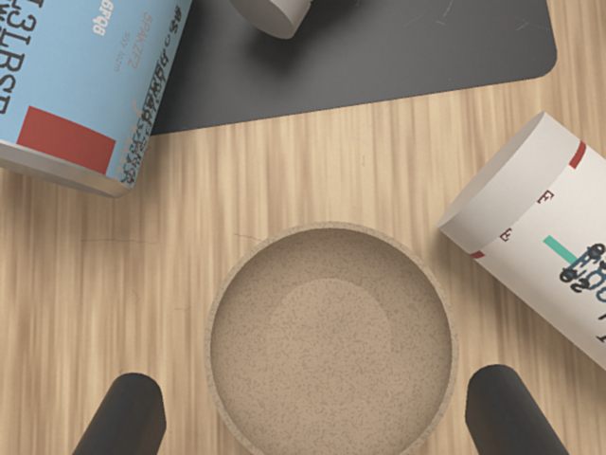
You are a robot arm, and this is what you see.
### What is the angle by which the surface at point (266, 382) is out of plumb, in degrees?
about 58 deg

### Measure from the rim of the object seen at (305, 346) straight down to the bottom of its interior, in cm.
about 2.2 cm

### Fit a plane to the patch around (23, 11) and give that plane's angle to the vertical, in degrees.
about 81 deg

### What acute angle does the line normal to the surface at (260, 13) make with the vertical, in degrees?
about 90 deg

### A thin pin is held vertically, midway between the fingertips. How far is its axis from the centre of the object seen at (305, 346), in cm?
about 0.9 cm

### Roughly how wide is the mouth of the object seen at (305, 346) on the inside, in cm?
about 8.8 cm

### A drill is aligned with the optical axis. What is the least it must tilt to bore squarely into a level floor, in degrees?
about 6 deg

